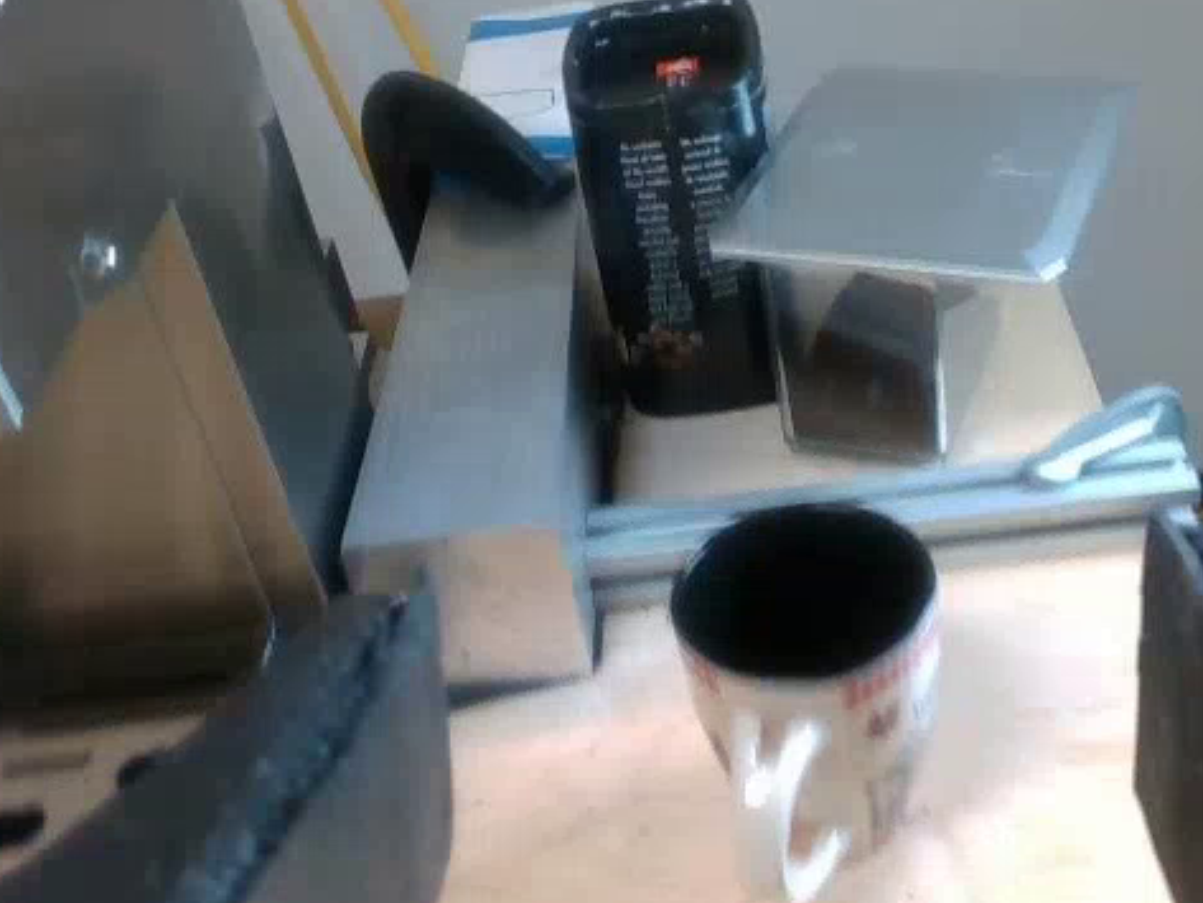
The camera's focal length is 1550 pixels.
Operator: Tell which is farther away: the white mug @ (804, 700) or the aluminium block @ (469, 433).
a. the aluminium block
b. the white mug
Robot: a. the aluminium block
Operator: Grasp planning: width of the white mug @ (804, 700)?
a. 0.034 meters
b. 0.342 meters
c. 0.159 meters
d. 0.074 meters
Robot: d. 0.074 meters
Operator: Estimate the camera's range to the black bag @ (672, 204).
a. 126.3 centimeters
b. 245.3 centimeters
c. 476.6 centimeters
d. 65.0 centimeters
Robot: d. 65.0 centimeters
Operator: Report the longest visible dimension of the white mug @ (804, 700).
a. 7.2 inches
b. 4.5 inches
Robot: b. 4.5 inches
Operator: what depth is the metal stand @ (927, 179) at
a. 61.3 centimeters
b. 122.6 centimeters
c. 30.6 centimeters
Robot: a. 61.3 centimeters
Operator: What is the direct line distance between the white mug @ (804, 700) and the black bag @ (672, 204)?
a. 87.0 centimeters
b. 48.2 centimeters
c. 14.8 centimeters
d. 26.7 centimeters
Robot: d. 26.7 centimeters
